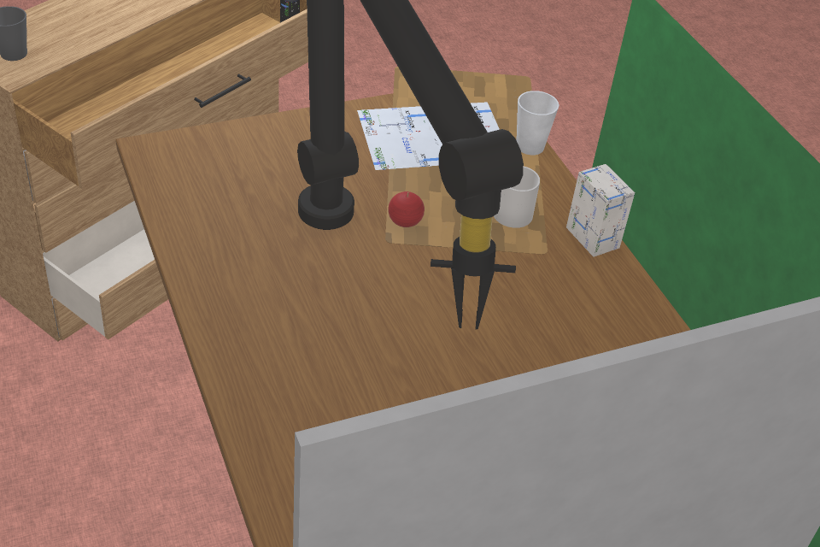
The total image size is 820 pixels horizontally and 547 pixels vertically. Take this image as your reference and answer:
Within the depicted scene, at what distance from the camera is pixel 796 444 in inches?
64.38

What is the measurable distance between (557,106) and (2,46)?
1303 millimetres

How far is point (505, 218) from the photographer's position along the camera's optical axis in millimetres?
2253

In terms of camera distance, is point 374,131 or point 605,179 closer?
point 605,179

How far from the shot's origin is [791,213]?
89.89 inches

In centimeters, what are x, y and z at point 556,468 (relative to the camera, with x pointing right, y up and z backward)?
(18.2, -24.3, -142.5)

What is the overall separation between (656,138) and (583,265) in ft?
2.039

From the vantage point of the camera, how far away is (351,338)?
201.4cm

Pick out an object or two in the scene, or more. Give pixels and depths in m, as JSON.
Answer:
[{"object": "cup", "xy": [535, 120], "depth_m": 2.365}, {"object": "box", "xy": [600, 209], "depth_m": 2.153}]

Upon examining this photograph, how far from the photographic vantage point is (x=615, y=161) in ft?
9.463

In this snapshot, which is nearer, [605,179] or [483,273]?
[483,273]

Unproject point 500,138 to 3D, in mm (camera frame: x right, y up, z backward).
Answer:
(126, 187, -1591)

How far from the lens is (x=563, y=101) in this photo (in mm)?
4234

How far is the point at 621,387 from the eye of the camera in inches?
53.29

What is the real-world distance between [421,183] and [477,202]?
0.739m

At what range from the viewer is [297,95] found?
13.543ft

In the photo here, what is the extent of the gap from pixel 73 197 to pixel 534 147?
48.73 inches

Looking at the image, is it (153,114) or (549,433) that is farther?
(153,114)
